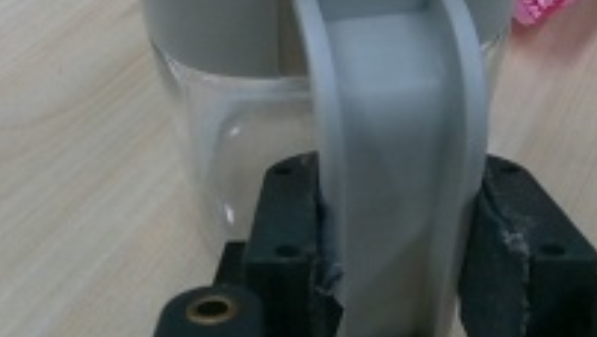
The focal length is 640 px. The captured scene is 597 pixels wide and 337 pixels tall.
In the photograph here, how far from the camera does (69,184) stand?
0.183 meters

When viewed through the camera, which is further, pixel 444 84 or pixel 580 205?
pixel 580 205

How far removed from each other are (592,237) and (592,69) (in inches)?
2.95

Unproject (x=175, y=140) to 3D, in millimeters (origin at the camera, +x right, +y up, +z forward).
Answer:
(-36, 8, 193)

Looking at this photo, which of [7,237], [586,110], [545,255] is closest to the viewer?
[545,255]

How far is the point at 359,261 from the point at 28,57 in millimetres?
173

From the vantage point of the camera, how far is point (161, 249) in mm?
167

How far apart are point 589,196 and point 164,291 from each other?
4.67 inches

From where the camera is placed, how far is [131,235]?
6.71 inches

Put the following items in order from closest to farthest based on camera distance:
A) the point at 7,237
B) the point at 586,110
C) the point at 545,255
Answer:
the point at 545,255, the point at 7,237, the point at 586,110

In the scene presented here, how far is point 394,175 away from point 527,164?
11.8 cm

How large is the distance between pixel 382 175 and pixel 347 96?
12mm

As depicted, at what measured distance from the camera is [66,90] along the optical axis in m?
0.210

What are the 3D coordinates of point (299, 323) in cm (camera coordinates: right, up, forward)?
(0.0, -1.8, 7.4)

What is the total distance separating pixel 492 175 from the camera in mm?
92

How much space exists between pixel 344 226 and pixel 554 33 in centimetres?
17.8

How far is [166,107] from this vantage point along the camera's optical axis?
0.203 metres

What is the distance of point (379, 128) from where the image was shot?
7.9 cm

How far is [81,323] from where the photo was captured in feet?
0.504

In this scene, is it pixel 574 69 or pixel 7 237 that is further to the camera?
pixel 574 69

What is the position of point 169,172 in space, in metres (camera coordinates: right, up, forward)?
(-0.036, -0.001, 0.185)

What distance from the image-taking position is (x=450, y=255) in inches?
3.43

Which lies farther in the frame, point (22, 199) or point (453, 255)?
point (22, 199)
